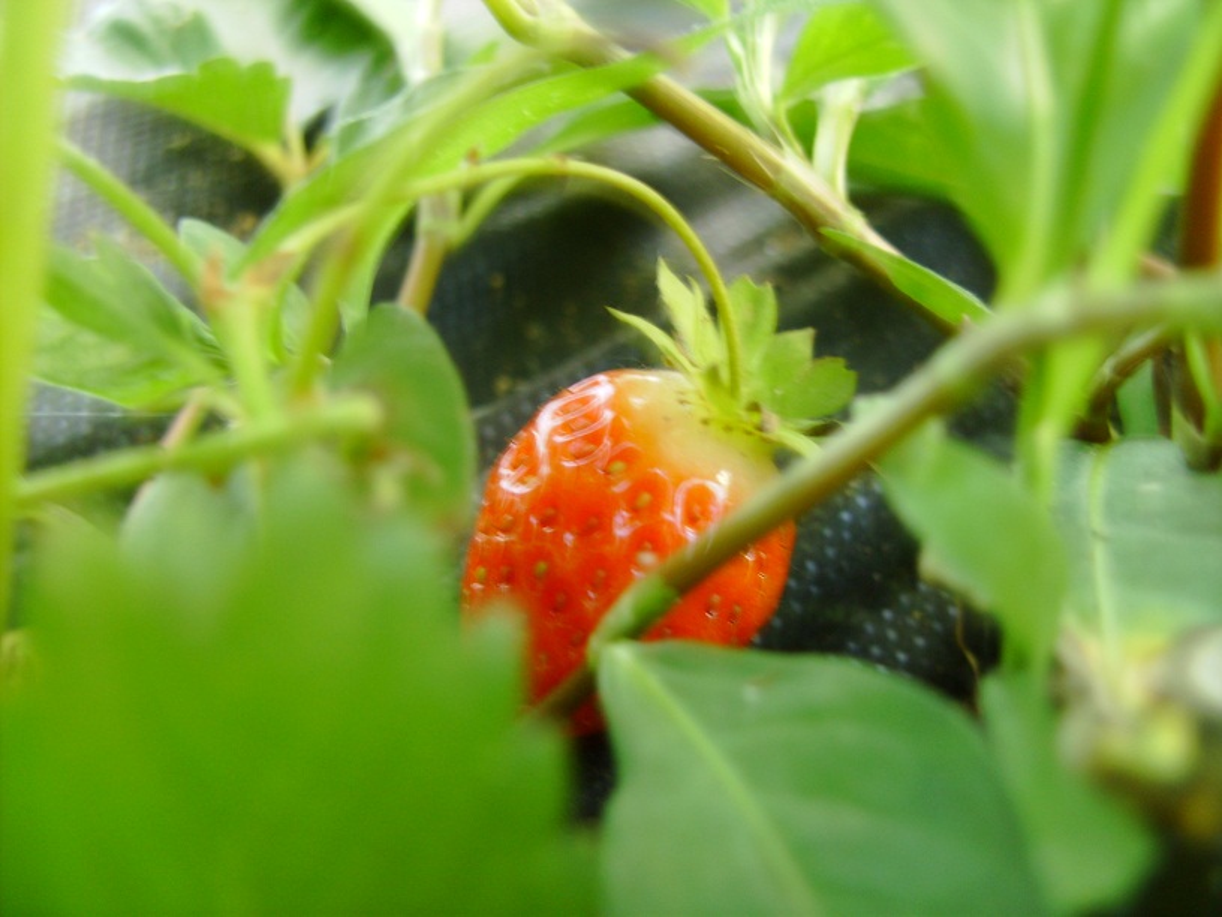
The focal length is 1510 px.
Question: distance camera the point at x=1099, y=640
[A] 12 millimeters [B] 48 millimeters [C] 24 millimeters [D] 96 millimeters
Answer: [D]

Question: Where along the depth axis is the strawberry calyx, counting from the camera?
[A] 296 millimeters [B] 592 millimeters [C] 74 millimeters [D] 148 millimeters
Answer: [D]

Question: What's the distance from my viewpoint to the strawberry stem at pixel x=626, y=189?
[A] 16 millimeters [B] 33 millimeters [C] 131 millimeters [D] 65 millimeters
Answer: [C]

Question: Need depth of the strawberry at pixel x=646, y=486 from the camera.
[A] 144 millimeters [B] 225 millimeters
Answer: [A]

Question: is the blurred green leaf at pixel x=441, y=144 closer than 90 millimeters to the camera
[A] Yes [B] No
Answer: [B]

